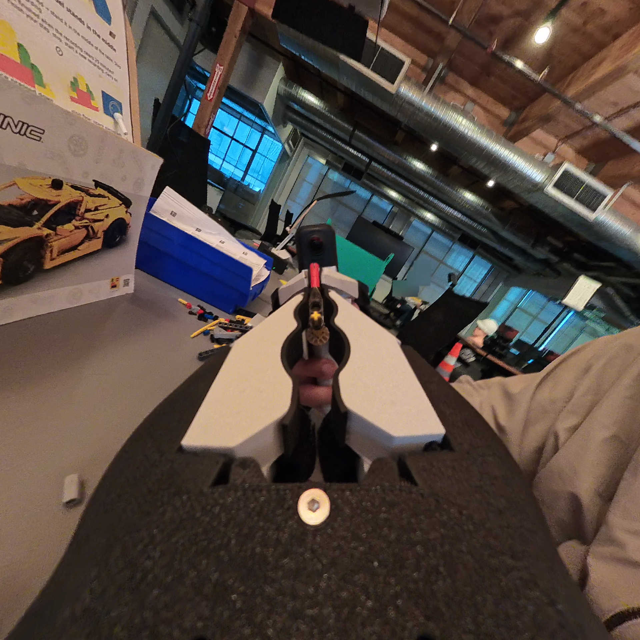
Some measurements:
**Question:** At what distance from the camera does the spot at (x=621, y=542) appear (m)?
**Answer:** approx. 0.247 m

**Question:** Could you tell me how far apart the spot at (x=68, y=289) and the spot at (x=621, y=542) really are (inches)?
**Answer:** approx. 23.8 in

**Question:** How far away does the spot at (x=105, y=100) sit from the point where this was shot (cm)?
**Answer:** approx. 31.6 cm

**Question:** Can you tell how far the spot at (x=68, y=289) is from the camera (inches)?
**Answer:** approx. 11.6 in

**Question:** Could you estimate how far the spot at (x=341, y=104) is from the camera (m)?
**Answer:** approx. 4.580 m

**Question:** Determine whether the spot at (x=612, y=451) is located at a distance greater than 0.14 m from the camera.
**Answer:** yes

